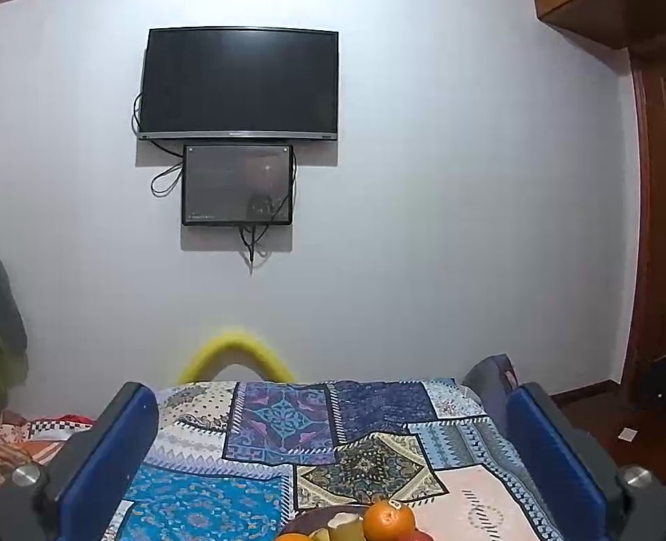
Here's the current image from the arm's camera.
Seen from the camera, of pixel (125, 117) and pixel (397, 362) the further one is pixel (397, 362).
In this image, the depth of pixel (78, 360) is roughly 1.43 m.
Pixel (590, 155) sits 1.83 m from the camera.
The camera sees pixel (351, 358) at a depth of 1.67 m.
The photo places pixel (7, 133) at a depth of 1.26 m.
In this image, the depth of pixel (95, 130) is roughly 1.35 m.
